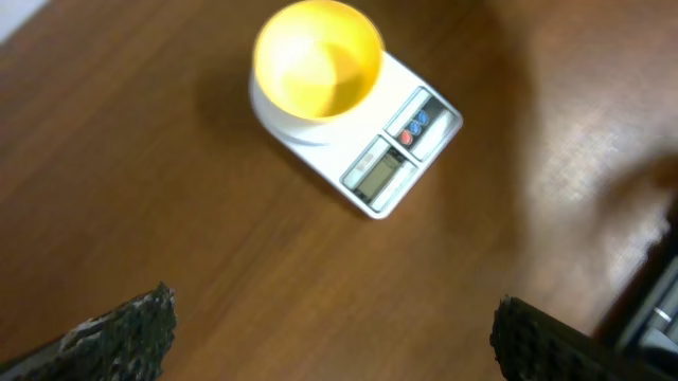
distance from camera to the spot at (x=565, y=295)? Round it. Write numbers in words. thirty-seven centimetres
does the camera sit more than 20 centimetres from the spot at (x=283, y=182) yep
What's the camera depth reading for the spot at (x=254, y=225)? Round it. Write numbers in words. thirty-eight centimetres
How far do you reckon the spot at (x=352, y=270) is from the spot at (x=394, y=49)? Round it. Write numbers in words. twenty-six centimetres
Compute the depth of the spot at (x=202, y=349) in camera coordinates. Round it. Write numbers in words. thirty-six centimetres
